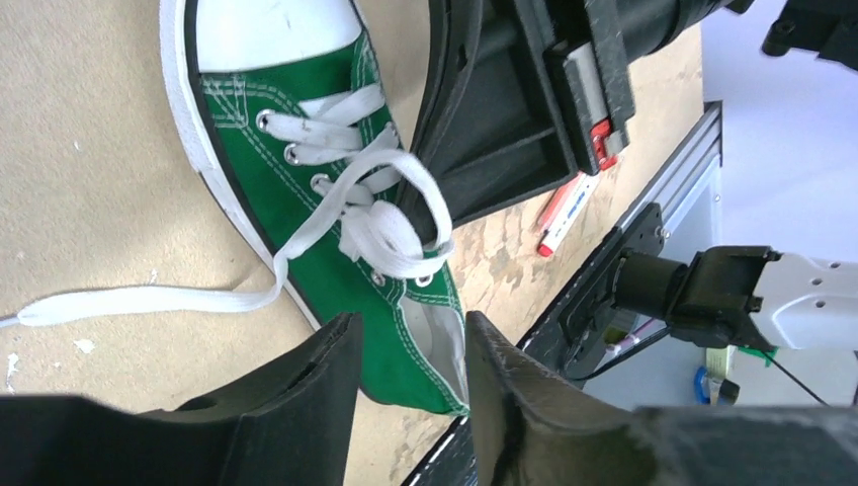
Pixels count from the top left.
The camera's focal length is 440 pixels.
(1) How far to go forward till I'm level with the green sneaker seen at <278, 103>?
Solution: 0.077 metres
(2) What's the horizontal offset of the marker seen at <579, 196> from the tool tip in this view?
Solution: Right: 0.135 metres
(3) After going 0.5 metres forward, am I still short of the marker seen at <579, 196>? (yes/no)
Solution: No
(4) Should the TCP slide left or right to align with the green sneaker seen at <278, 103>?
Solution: Left
